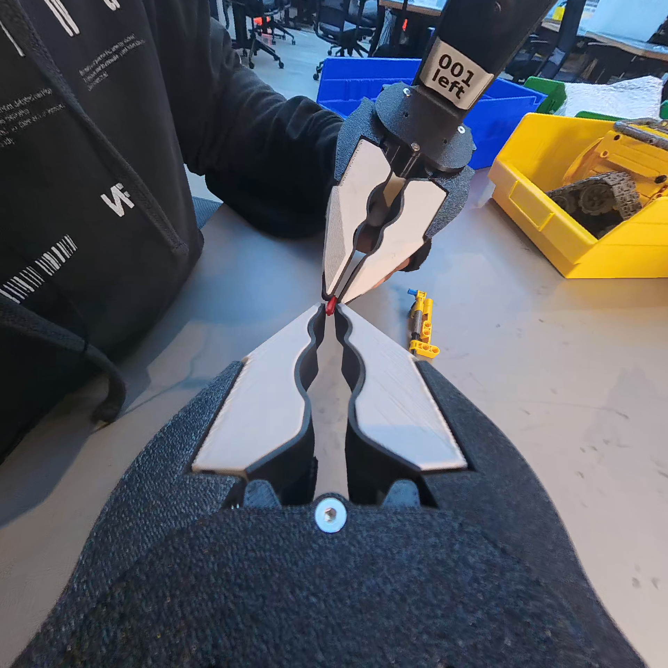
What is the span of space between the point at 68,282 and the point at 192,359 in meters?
0.08

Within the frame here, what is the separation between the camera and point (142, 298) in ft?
0.65

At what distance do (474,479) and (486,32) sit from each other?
207 millimetres

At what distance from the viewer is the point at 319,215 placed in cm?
32.2

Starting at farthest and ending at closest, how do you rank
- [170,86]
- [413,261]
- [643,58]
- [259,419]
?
[643,58] → [170,86] → [413,261] → [259,419]

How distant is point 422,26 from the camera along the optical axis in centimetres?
201.2

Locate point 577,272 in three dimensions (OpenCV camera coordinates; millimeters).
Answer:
(273, -69, 315)

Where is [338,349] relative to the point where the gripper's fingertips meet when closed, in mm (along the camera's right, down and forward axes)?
(3, 27, 76)

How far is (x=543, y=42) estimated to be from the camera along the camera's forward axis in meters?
2.92

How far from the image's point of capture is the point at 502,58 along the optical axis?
0.491 feet

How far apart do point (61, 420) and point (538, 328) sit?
0.38 metres

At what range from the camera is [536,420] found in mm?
210

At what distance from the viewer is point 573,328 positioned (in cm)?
27.5

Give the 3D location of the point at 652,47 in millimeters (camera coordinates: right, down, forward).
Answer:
(2396, -2155, 2105)

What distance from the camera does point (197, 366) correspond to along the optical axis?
20.5 cm

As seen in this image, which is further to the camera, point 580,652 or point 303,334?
point 303,334

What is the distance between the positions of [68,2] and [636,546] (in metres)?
0.45

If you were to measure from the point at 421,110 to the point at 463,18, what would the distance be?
0.04m

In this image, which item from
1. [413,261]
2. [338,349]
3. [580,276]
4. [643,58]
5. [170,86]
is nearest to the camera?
[413,261]

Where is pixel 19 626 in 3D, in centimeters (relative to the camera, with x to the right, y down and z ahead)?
(-13.5, 12.6, 12.1)

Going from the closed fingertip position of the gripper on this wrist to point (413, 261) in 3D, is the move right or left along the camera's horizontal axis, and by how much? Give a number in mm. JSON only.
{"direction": "right", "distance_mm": 59}

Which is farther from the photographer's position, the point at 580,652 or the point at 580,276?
the point at 580,276

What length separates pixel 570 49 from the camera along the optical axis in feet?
7.38

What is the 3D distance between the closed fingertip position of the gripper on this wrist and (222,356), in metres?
0.11

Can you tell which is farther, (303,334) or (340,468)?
(340,468)

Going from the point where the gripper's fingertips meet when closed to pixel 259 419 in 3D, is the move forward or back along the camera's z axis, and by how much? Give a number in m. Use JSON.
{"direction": "back", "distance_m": 0.078}

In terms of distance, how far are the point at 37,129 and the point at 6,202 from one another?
4.2 cm
